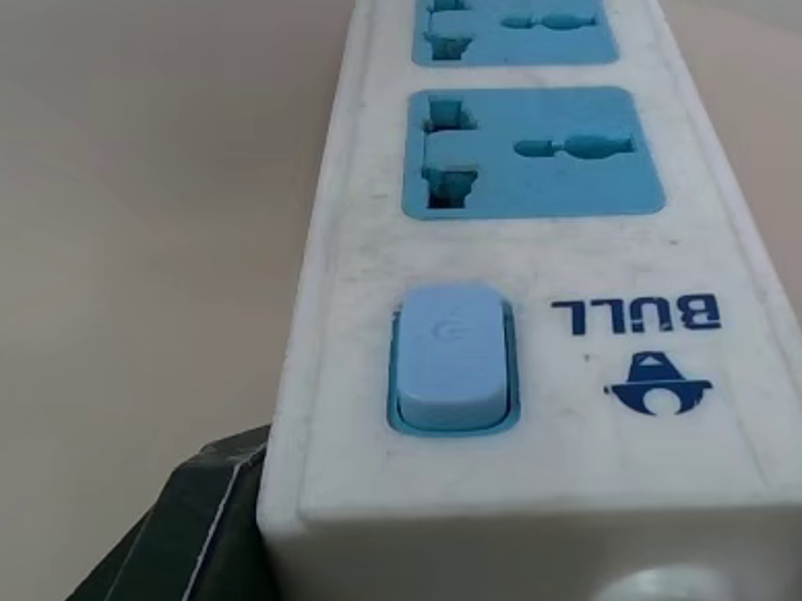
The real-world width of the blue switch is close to 11 millimetres.
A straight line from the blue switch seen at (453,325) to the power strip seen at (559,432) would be 15 millimetres long.
